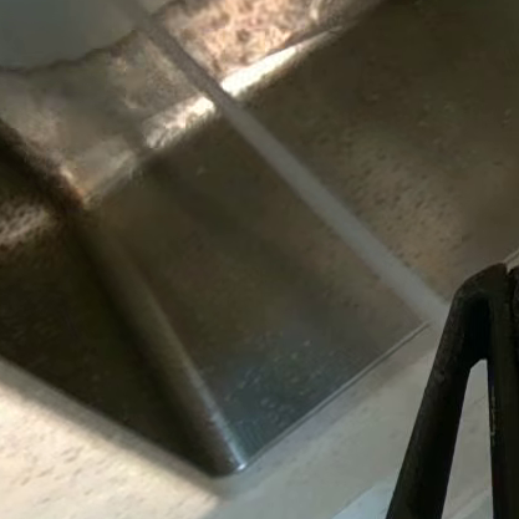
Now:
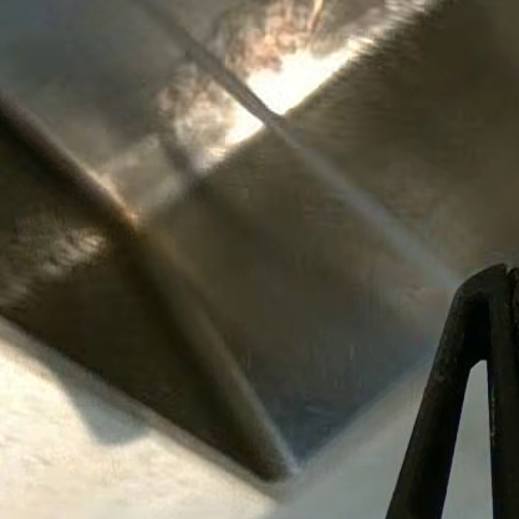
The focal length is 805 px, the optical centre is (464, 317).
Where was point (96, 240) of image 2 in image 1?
[35, 217]
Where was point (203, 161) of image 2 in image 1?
[158, 137]
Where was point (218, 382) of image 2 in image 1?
[166, 371]
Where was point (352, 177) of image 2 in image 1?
[315, 159]
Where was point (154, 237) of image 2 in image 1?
[102, 215]
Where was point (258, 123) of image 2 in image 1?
[213, 102]
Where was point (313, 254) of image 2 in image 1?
[271, 239]
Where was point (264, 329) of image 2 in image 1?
[217, 316]
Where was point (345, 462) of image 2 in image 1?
[294, 457]
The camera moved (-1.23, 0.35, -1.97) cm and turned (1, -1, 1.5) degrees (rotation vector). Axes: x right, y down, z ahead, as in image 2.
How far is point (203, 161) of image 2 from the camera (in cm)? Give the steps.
Same point in image 1: (158, 137)
Lens distortion: small
With the camera's turn undone = (158, 137) rotated by (-1, 1, -1.5) degrees = (171, 161)
Parallax in x = 171 - 203 = -32 px
Pixels from centre = 171 - 464 = -293 px
Depth = (focal length × move right - pixels from centre × move ahead) / parallax = (805 × (-1.23) - (-293) × (-1.97)) / (-32) = (-990.15 - 577.21) / (-32) = -1567.36 / (-32) = 49.0 cm
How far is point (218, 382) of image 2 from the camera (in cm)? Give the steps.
Same point in image 1: (166, 371)
Lens distortion: small
With the camera's turn undone = (166, 371) rotated by (-1, 1, -1.5) degrees = (183, 392)
Parallax in x = 183 - 218 = -35 px
Pixels from centre = 183 - 464 = -281 px
Depth = (focal length × move right - pixels from centre × move ahead) / parallax = (805 × (-1.23) - (-281) × (-1.97)) / (-35) = (-990.15 - 553.57) / (-35) = -1543.72 / (-35) = 44.1 cm
